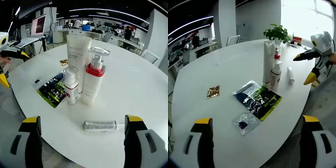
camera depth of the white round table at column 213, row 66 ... 0.498 m.
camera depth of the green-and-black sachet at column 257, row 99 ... 0.260 m.
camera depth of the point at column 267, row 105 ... 0.240 m.
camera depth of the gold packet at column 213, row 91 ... 0.304 m.
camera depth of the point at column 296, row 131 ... 0.164 m.
